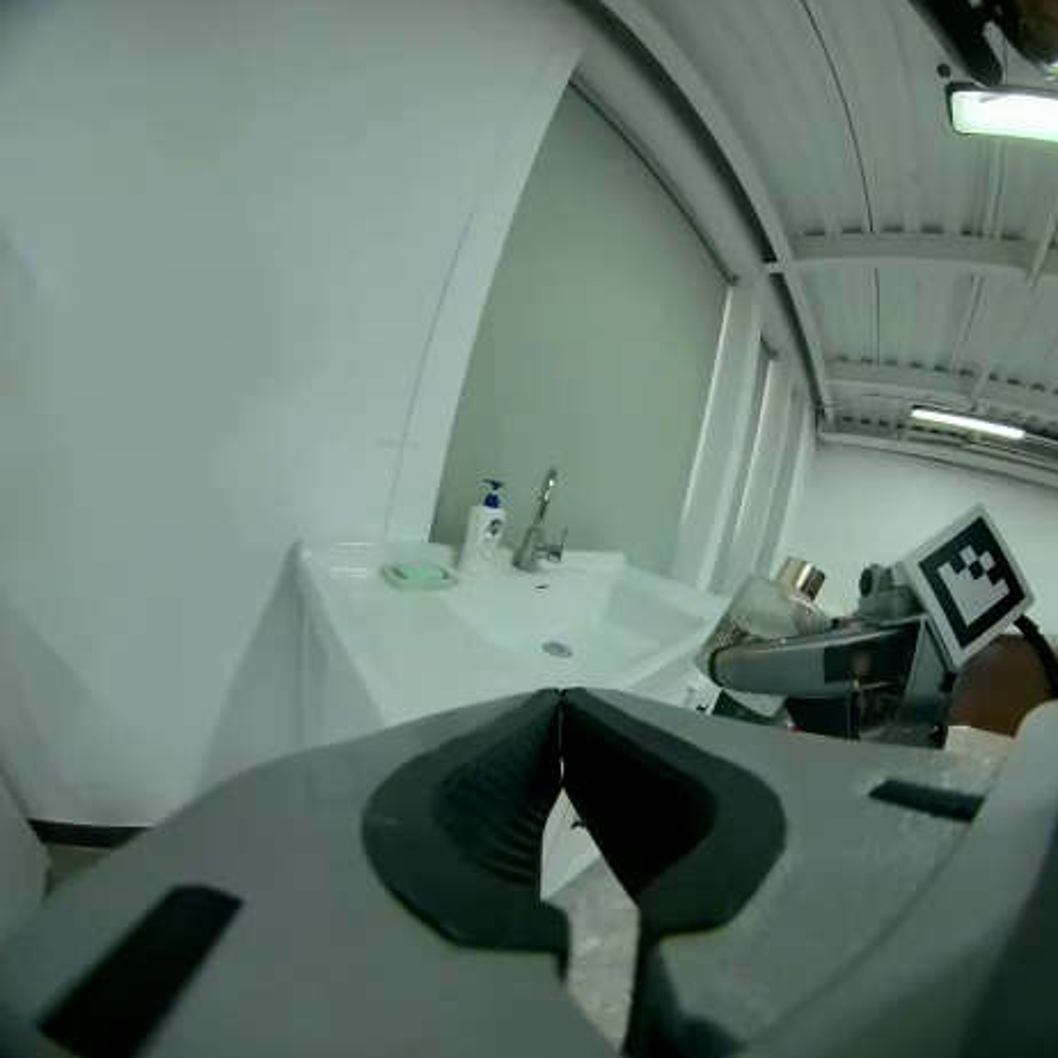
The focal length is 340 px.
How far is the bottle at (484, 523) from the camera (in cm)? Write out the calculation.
Real size ≈ 20.4 cm
Opposite edges: (475, 572), (494, 480)
Size in pixels = √((494 − 475)² + (572 − 480)²) = 94 px
Distance from the camera = focal length × real size / size in pixels = 340 × 20.4 / 94 = 73.8 cm
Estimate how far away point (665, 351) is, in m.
1.506
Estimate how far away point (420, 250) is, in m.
0.564
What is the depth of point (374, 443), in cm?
60.7
